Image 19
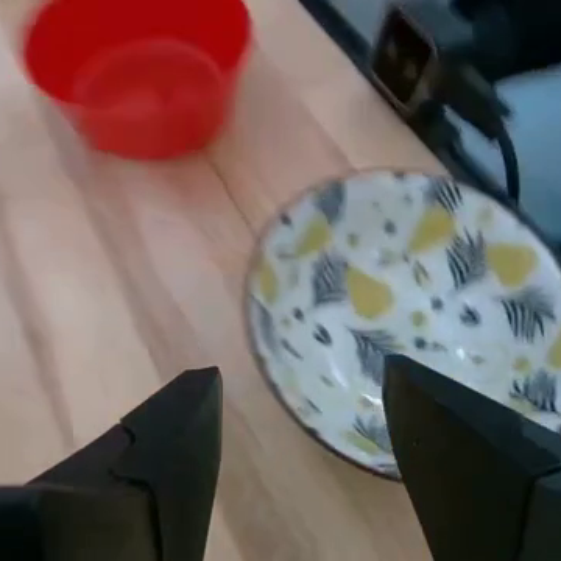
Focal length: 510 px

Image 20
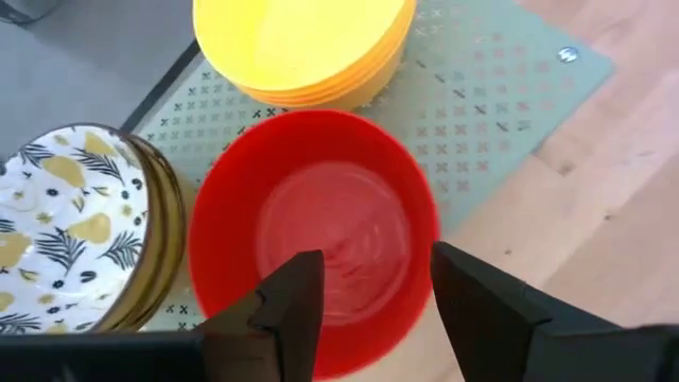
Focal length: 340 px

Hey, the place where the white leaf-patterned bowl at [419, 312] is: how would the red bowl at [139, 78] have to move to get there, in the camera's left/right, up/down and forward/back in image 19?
5.6 inches right / 5.4 inches down / 3.1 inches back
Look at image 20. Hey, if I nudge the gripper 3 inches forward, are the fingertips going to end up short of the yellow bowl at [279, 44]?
yes
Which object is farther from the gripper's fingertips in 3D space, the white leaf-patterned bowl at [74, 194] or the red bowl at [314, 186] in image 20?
the white leaf-patterned bowl
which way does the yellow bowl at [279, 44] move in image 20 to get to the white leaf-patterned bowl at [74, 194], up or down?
down
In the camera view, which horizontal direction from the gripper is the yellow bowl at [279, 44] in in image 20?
left
